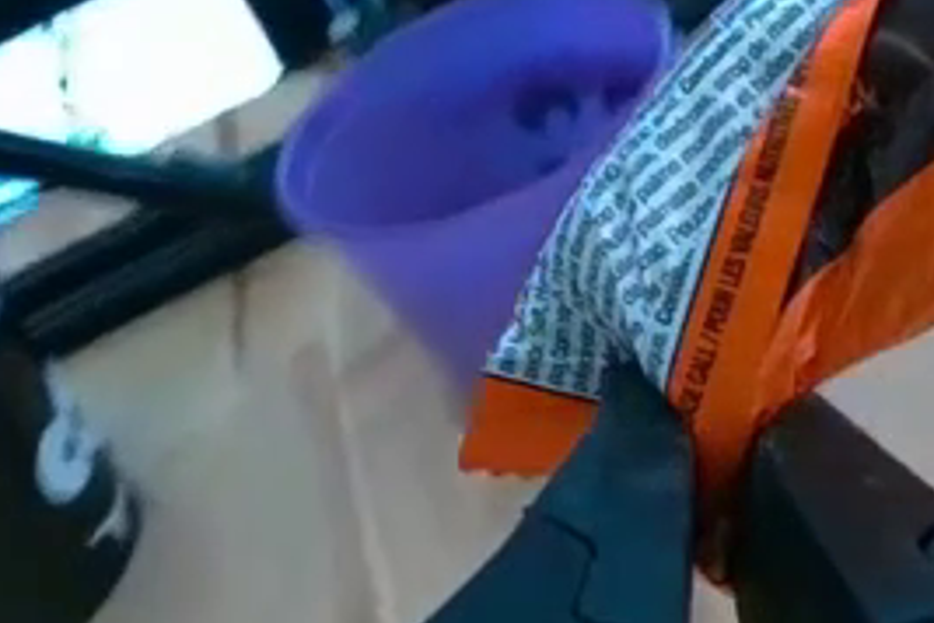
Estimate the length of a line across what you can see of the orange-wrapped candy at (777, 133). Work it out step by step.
Actual size: about 3.2 cm
Edge pixels: (705, 26), (912, 333)
Size in pixels = sqrt((912 - 705)^2 + (333 - 26)^2) = 370 px
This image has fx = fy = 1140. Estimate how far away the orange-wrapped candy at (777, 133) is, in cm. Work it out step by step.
Distance = focal length * actual size / size in pixels = 1140 * 3.2 / 370 = 9.9 cm
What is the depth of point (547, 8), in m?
0.452
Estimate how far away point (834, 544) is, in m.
0.071
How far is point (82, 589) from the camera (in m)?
0.431
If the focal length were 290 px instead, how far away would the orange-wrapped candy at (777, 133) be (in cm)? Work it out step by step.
Distance = focal length * actual size / size in pixels = 290 * 3.2 / 370 = 2.5 cm
